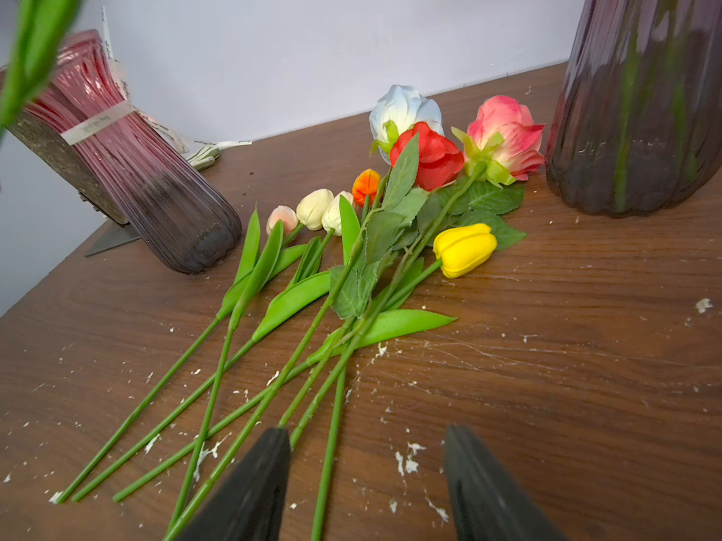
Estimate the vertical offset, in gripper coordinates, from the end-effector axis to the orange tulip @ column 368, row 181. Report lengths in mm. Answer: 25 millimeters up
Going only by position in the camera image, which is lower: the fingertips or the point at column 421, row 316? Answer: the fingertips
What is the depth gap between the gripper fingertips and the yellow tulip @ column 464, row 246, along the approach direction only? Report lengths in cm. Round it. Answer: 14 centimeters
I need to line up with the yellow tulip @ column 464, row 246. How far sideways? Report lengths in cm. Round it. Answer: 8 centimeters to the right
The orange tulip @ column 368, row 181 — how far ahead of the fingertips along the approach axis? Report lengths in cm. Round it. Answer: 26 centimeters
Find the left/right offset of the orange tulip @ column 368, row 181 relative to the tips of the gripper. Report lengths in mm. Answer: 14 millimeters to the right
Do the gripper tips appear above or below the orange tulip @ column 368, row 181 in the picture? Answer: below
